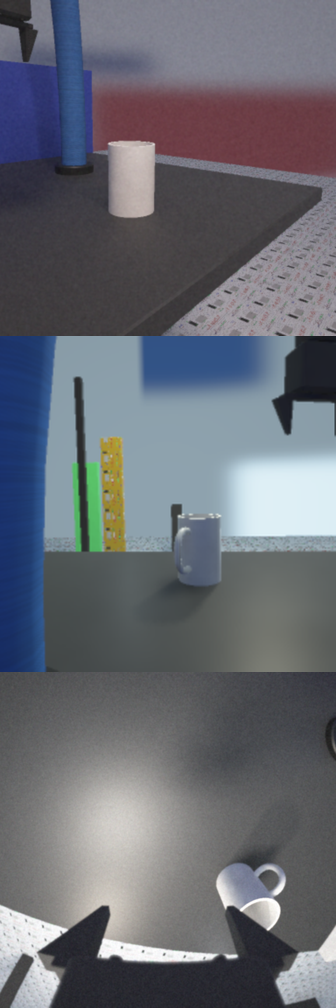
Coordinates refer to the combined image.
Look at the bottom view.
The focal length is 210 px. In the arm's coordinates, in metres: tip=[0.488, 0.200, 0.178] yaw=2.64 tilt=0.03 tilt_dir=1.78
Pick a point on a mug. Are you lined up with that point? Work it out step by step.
Mug: pixel (251, 890)
Spot straight below the gripper: (165, 817)
Offset right in the picture ≈ 0.115 m
Offset up in the picture ≈ -0.079 m
Picture right, in the arm's axes = (cos(yaw), sin(yaw)) = (cos(2.64), sin(2.64)) = (-0.877, 0.481)
Picture up, in the arm's axes = (-sin(yaw), cos(yaw)) = (-0.481, -0.877)
Move = offset right · picture right + offset up · picture up = 0.115 · (-0.877, 0.481) + (-0.079) · (-0.481, -0.877) = (-0.063, 0.125) m
Target = tip + move = (0.488, 0.200) + (-0.063, 0.125) = (0.425, 0.325) m
Length of the move = √((-0.063)² + 0.125²) = 0.140 m
Lined up (within 0.02 m)? 0.140 ≥ 0.02, so no
